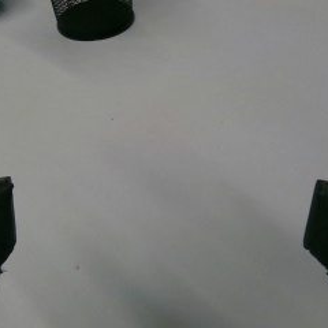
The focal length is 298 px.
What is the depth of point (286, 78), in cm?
22.8
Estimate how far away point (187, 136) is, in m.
0.20
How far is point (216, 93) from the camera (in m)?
0.23
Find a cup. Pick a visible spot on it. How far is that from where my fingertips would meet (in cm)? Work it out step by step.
Where the fingertips would meet: pixel (153, 181), depth ≈ 11.2 cm
Cup: pixel (92, 18), depth ≈ 29.0 cm
Ahead = object depth - fingertip depth = 29.0 - 11.2 = 17.8 cm
Right of the fingertips ≈ -4.5 cm
Down from the fingertips ≈ -14.9 cm
Straight-line distance = √(ahead² + right² + down²) = √(17.8² + (-4.5)² + (-14.9)²) = 23.6 cm
